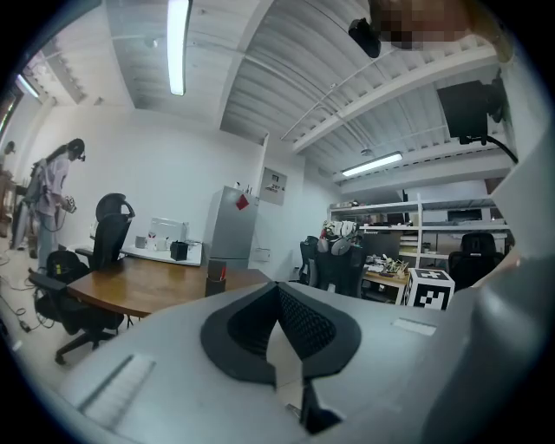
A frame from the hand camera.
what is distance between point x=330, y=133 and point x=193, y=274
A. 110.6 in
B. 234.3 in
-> A
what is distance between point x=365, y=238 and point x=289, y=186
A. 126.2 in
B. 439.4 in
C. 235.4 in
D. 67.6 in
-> D
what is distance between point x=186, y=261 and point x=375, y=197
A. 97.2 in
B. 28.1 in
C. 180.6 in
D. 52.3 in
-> C
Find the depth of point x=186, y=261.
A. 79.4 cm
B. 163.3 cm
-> A
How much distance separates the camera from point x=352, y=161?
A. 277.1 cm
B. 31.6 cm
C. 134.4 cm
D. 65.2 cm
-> A
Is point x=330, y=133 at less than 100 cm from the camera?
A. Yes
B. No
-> B
